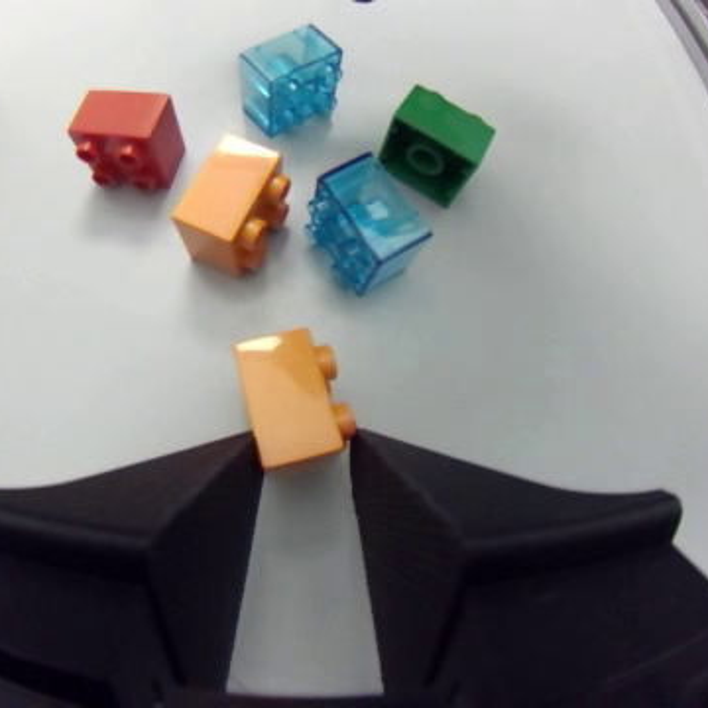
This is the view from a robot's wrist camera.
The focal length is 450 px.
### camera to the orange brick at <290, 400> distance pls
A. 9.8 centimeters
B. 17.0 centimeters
A. 9.8 centimeters

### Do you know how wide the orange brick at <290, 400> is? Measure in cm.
2.0 centimeters

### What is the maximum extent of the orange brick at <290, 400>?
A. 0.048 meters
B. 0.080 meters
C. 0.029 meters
C. 0.029 meters

